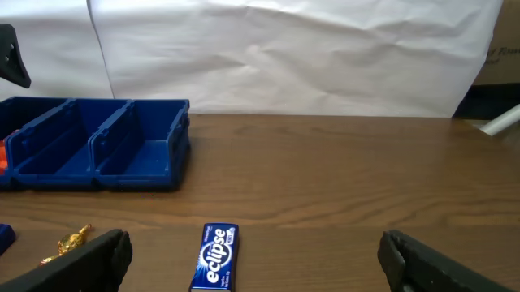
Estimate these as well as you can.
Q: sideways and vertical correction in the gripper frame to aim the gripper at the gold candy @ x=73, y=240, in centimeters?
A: To line the gripper up with the gold candy @ x=73, y=240 in its own frame, it should move 20.2 cm to the left and 14.8 cm down.
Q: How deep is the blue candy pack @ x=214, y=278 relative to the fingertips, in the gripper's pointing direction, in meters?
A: About 0.082 m.
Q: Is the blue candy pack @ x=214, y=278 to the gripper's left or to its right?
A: My answer: left.
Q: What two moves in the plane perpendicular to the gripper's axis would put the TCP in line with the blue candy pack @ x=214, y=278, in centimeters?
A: Go 4.2 cm to the left and 14.5 cm down.
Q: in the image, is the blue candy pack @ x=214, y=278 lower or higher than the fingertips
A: The blue candy pack @ x=214, y=278 is lower in the image.
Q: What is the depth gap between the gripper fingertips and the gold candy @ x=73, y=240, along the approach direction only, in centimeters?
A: 12.6 cm in the pointing direction.
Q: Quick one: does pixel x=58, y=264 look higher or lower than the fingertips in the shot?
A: Pixel x=58, y=264 is lower in the shot.
